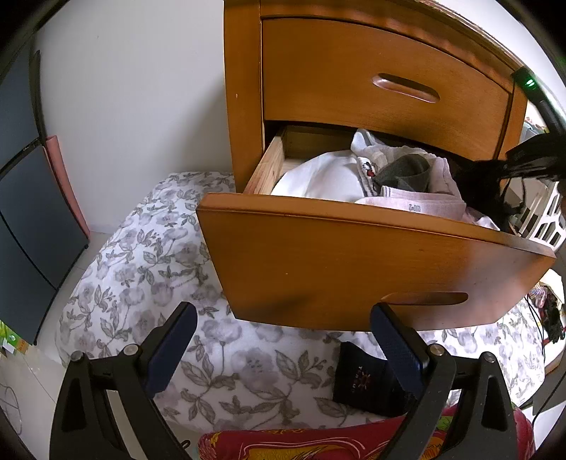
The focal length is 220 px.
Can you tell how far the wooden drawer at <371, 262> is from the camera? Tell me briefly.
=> Depth: 13.5 cm.
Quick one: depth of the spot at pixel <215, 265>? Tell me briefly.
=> The depth is 15.9 cm.
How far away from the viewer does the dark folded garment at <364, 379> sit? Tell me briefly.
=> About 25.4 cm from the camera.
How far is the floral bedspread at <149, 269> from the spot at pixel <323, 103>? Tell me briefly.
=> I get 45.9 cm.
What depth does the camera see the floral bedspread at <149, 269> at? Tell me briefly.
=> The camera is 41.6 cm from the floral bedspread at <149, 269>.
